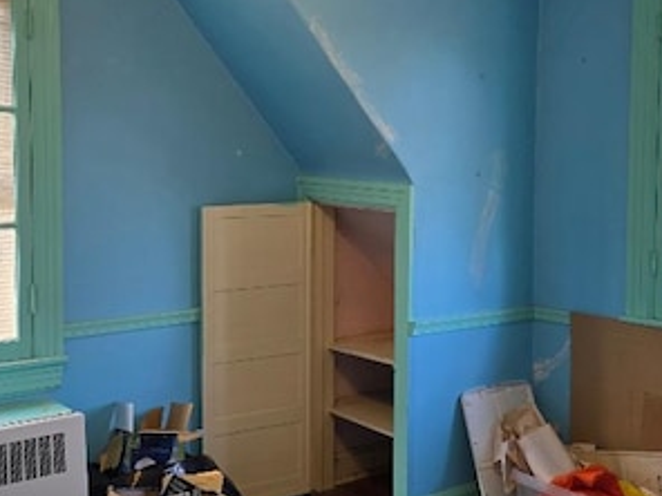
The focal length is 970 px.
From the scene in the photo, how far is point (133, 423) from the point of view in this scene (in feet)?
11.6

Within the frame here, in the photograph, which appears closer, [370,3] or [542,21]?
[370,3]

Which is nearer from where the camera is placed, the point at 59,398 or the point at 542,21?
the point at 59,398

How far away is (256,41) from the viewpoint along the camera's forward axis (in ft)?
11.5

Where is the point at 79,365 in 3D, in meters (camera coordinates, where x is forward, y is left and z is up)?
(3.45, 0.90, -0.42)

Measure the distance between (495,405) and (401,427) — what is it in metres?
0.46

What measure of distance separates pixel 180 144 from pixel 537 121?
1.48 metres

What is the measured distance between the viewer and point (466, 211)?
3.82m

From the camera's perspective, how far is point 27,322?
130 inches

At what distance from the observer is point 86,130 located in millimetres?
3405

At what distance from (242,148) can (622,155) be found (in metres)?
1.47

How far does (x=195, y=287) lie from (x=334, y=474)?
3.75ft

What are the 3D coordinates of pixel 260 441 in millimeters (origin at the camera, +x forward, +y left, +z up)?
(3994, 292, -794)

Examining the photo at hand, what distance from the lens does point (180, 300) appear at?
12.2 ft

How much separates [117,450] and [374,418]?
3.79 ft

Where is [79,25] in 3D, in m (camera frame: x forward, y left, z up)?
(3.36, 0.88, 0.78)

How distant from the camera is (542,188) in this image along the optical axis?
13.3 ft

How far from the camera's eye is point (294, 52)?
3419 mm

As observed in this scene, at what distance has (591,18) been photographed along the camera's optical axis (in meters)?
3.85

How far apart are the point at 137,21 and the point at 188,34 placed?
22cm
